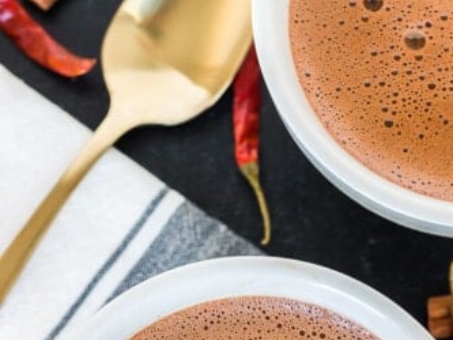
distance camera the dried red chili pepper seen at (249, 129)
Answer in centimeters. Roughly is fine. 46 centimeters or so.
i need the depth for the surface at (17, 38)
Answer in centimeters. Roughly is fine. 46 centimeters or so.
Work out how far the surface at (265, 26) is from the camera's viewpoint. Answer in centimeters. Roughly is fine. Its depth is about 43 centimeters.
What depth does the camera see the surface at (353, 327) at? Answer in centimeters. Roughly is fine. It's roughly 42 centimeters from the lens.
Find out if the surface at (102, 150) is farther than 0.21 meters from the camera Yes.
